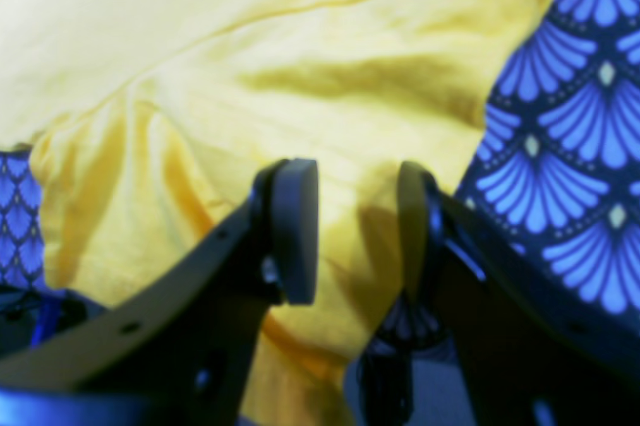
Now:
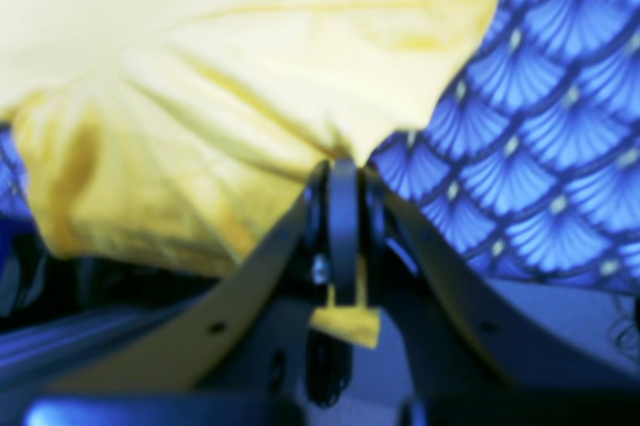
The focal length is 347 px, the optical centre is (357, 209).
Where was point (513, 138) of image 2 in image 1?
[621, 204]
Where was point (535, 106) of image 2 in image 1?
out of view
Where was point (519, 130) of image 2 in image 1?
[628, 193]
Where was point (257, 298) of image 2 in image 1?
on the gripper
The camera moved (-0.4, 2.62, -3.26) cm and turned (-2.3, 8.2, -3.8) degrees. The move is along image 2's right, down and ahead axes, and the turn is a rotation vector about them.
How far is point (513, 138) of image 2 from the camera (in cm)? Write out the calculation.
Match in image 1: (621, 204)
Lens distortion: small
Without the rotation = (621, 204) rotated by (2.3, -8.2, 3.8) degrees = (550, 206)
Shift in y = 206 − 138 = 68 px
Pixels from centre = 206 − 209 = -3 px
Depth = (focal length × move down − pixels from centre × move ahead) ÷ shift = (347 × 2.62 − (-3) × (-3.26)) ÷ 68 = (909.14 − 9.78) ÷ 68 = 899.36 ÷ 68 = 13.2 cm
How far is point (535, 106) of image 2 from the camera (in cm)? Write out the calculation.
Match in image 1: out of view, so can't triangulate
Depth by eye ≈ 13.0 cm
